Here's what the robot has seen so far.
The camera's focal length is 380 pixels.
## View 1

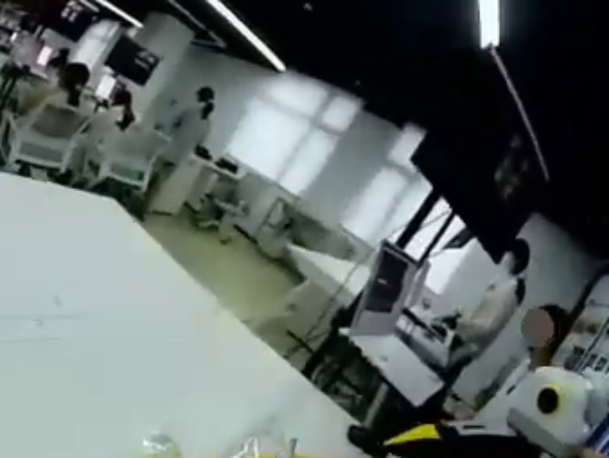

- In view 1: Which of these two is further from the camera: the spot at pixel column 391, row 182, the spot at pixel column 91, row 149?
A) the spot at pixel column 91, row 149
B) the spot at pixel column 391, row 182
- B
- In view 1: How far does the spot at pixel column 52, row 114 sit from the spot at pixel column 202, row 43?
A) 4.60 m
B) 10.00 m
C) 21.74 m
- A
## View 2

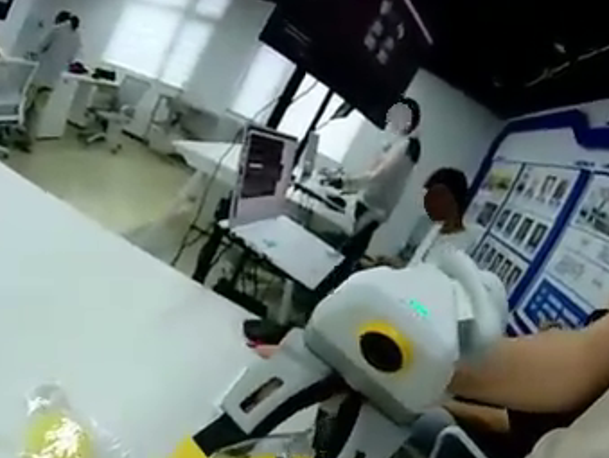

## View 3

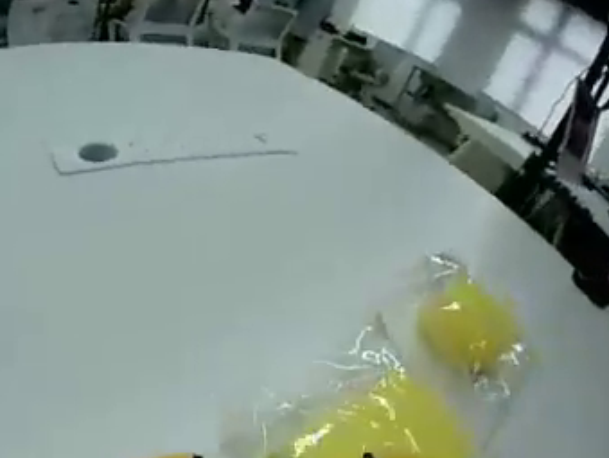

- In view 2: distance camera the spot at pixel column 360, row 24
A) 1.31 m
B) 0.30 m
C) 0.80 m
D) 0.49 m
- C
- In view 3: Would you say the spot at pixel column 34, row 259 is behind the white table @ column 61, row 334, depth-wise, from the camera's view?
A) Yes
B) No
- A
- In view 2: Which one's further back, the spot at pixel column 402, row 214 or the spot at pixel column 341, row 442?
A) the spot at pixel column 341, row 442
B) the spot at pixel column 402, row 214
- B
